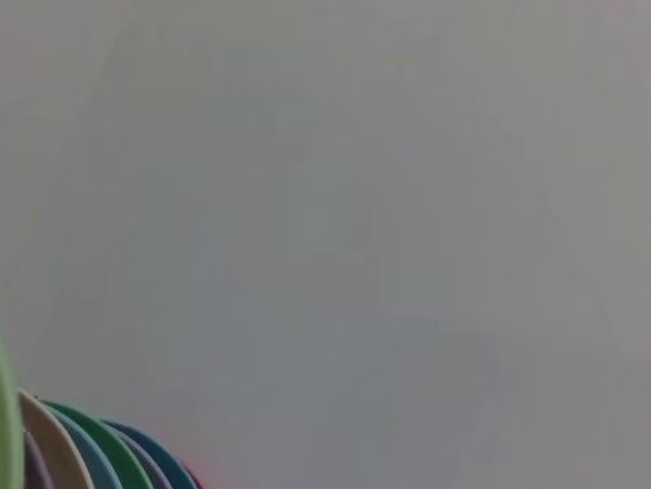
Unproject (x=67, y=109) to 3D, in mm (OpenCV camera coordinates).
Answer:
(-188, -99, 617)

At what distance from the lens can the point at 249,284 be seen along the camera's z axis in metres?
0.56

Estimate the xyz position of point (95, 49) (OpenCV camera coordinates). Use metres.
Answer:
(-0.171, -0.146, 0.630)

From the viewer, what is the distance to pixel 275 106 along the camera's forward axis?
1.948 ft

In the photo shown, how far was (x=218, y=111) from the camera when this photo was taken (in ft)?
1.97

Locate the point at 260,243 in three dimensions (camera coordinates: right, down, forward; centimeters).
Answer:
(-4.3, 0.0, 56.4)

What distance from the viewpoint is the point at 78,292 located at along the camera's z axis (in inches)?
22.60

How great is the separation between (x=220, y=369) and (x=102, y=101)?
0.723 ft

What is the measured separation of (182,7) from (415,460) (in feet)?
1.21

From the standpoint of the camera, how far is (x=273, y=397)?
53.4 cm

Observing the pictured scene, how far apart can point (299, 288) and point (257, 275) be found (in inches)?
1.18

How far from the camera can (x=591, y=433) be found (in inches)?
19.43

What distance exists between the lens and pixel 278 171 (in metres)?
0.58

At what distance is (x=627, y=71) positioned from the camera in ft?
1.81

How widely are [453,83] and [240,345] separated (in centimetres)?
22.7

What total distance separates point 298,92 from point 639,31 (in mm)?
230

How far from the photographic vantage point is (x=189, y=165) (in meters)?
0.59

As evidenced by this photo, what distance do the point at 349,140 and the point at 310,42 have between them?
8.4 centimetres

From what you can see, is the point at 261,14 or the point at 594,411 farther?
the point at 261,14
